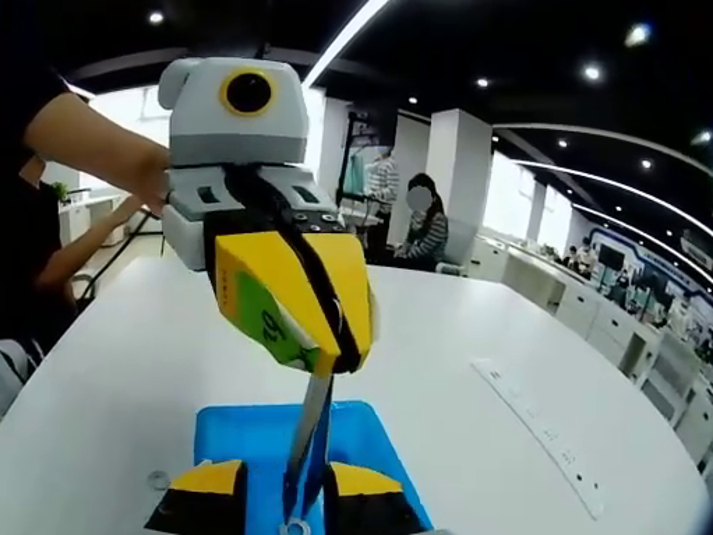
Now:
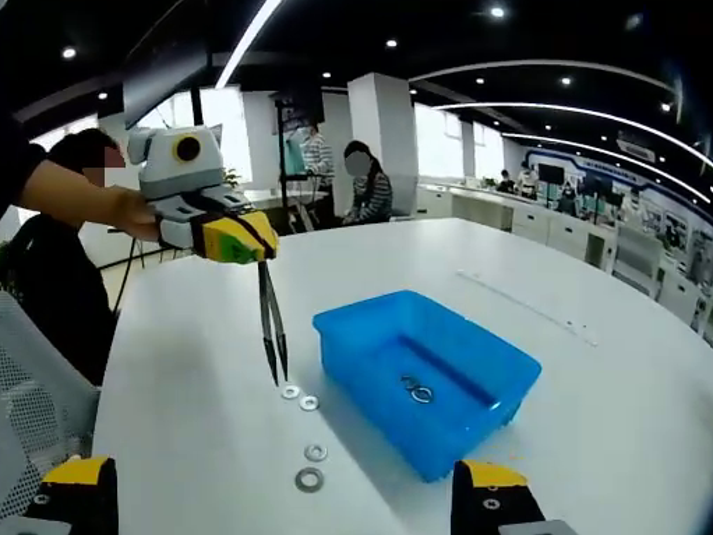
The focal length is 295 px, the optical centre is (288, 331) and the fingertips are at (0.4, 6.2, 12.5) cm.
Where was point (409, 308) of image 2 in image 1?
[356, 429]
